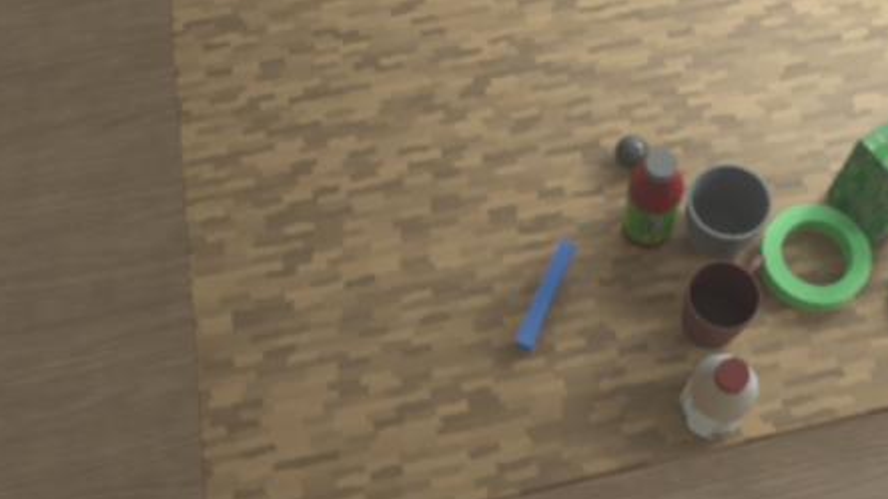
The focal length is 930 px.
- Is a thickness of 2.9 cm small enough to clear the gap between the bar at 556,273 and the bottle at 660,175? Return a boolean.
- True
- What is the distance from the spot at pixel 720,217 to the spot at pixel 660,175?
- About 16.3 cm.
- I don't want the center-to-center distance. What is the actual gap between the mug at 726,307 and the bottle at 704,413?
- About 2.8 cm.
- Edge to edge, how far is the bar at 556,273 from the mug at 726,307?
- About 12.9 cm.
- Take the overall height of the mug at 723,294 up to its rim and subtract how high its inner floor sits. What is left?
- About 7.9 cm.
